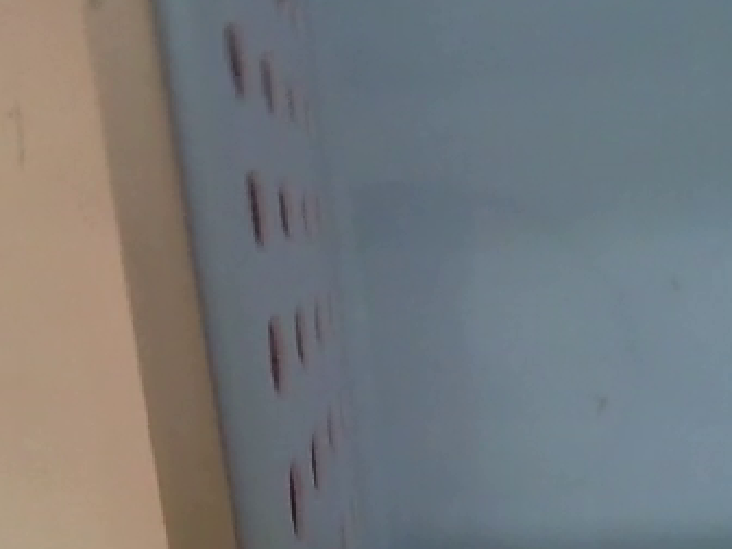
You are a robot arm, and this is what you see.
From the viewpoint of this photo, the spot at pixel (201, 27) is 7.2 centimeters away.
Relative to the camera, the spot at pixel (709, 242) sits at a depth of 14.9 centimeters.
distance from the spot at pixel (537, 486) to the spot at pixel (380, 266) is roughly 4.6 centimeters
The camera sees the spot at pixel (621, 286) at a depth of 14.9 centimeters.
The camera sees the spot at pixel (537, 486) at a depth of 15.1 centimeters.
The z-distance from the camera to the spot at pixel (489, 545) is 15.2 centimeters.
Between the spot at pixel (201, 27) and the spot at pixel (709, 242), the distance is 10.5 centimeters.
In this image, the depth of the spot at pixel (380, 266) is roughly 14.9 centimeters.
